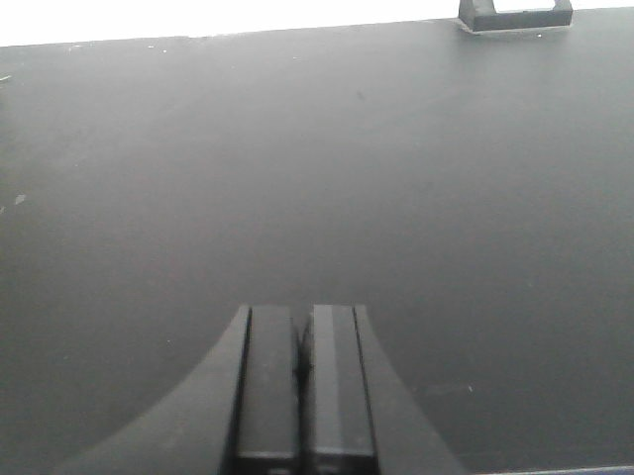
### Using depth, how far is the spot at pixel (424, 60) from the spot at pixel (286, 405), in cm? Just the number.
64.3

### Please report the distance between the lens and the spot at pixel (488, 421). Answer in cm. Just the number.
23.4

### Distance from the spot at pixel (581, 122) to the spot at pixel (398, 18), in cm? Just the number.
42.8

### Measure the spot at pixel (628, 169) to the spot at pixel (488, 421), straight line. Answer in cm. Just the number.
29.0

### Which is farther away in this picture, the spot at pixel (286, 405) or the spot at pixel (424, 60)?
spot at pixel (424, 60)

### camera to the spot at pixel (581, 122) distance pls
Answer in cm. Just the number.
48.4

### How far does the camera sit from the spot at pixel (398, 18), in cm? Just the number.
82.0

